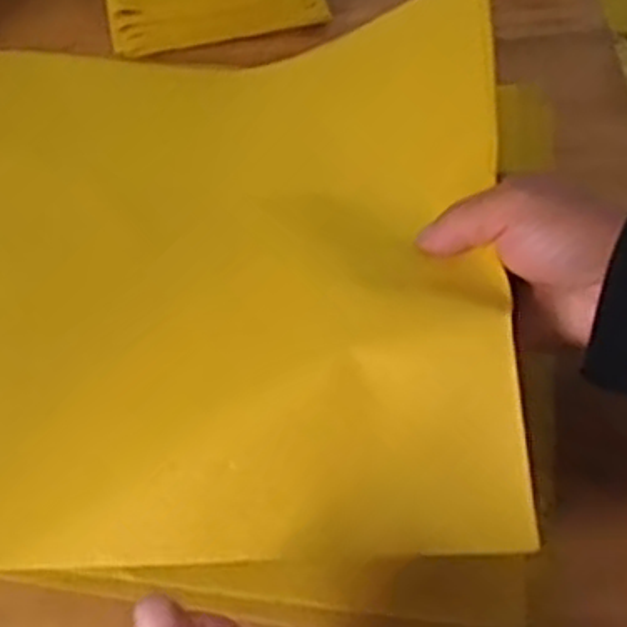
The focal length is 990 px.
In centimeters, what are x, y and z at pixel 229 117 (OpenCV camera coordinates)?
(-4.6, -10.7, 52.8)

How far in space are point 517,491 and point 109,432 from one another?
17.5 centimetres

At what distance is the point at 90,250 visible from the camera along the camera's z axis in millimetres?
511

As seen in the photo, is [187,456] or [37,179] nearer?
[187,456]

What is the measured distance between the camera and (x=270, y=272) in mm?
464

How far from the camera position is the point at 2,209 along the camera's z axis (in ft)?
1.71

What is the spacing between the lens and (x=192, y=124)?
0.53 m

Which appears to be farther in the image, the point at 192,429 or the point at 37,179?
the point at 37,179

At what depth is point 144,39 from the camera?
0.56 metres

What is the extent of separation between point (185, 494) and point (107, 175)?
7.69 inches

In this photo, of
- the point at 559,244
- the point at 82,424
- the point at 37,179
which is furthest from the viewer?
the point at 37,179

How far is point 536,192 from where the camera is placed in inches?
16.38

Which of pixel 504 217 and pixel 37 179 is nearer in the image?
pixel 504 217

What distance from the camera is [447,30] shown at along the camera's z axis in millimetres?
482

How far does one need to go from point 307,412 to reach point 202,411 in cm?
4.8

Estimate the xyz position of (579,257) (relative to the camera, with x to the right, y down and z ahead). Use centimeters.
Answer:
(10.6, -2.3, 40.5)

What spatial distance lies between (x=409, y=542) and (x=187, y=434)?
3.99 inches

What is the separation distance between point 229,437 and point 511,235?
144 mm

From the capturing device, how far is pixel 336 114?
0.51 m

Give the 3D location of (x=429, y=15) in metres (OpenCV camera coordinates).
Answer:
(0.058, -0.150, 0.488)

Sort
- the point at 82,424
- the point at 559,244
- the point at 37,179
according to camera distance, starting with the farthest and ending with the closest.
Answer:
the point at 37,179 → the point at 82,424 → the point at 559,244

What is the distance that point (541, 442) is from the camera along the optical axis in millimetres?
470

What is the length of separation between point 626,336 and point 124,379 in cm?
21.8
